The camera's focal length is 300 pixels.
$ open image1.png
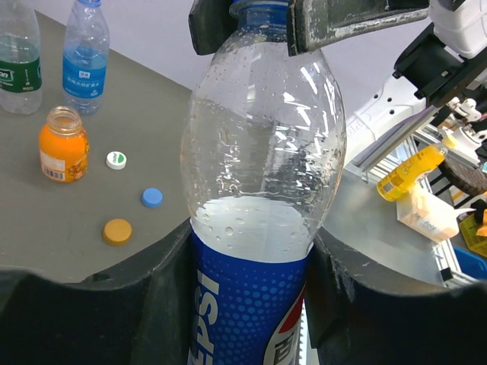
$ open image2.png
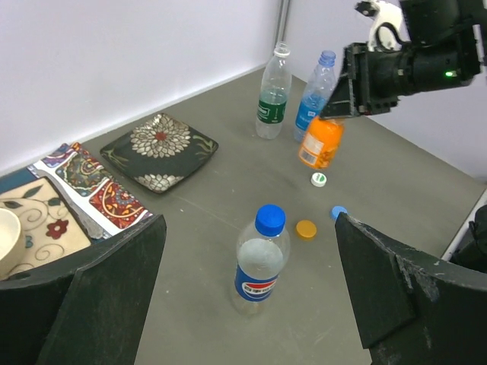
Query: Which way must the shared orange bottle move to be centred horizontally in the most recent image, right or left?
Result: left
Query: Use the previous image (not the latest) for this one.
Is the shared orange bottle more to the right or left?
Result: left
